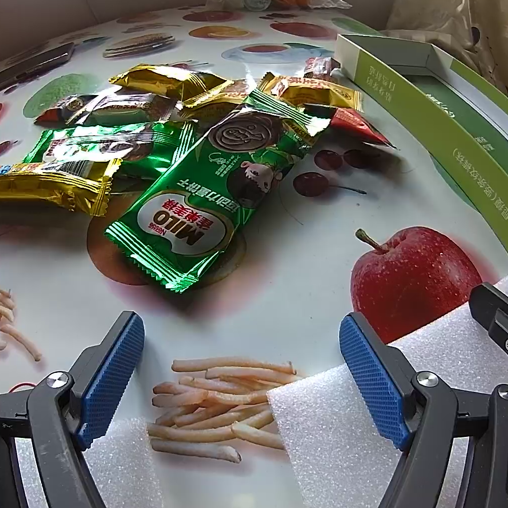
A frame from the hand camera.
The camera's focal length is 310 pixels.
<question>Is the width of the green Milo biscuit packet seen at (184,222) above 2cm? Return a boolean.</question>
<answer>true</answer>
